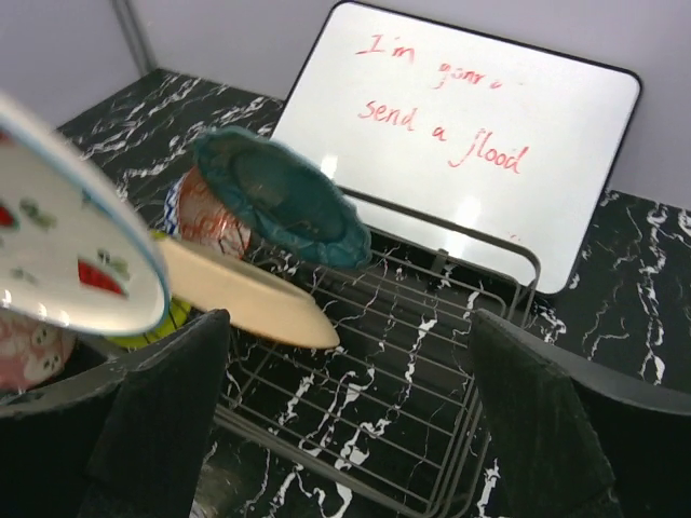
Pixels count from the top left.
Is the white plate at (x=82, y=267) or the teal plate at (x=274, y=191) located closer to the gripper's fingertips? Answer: white plate
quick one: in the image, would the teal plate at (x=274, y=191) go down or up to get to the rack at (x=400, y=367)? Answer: down
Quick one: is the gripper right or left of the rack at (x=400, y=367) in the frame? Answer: left
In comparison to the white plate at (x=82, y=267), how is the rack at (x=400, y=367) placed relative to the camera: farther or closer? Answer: farther
